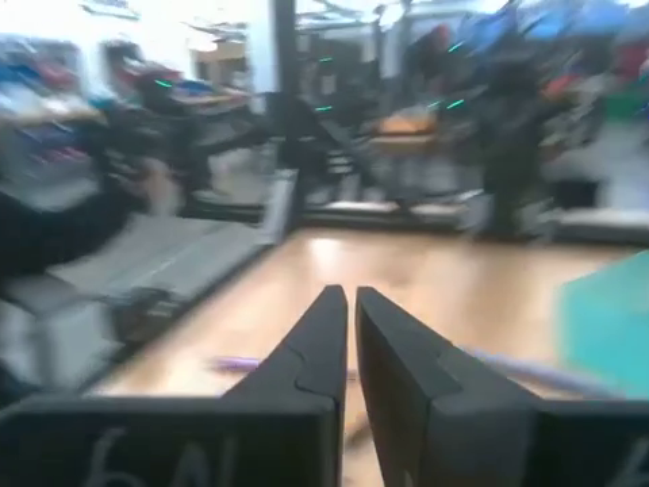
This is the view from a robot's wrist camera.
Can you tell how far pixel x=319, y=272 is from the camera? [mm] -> ~628mm
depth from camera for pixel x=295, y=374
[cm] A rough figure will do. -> ~6cm
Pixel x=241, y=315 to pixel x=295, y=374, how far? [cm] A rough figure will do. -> ~47cm
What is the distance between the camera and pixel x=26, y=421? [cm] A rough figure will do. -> ~3cm
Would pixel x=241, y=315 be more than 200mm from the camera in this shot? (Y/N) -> Y
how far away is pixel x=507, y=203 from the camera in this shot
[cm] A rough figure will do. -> ~71cm
